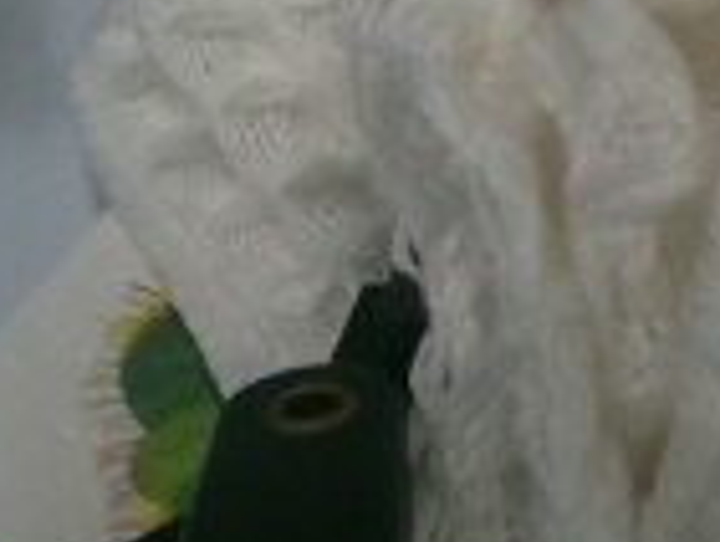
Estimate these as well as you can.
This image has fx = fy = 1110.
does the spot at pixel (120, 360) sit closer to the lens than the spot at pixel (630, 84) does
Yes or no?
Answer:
No
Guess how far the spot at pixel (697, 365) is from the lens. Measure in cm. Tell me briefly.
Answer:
6.7 centimeters or so.
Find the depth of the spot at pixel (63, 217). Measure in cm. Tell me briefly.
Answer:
Maybe 14.6 centimeters.
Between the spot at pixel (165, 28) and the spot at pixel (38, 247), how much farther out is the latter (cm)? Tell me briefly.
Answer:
About 4.3 centimeters.
